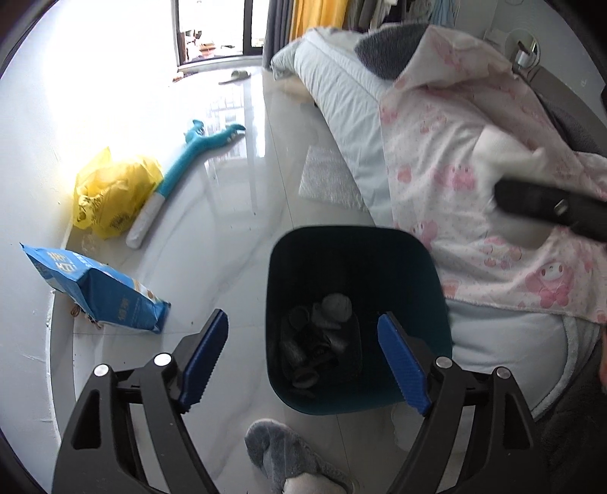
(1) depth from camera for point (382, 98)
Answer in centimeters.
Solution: 31.6
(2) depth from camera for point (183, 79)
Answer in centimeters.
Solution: 126.2
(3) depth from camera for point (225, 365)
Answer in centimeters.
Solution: 44.5
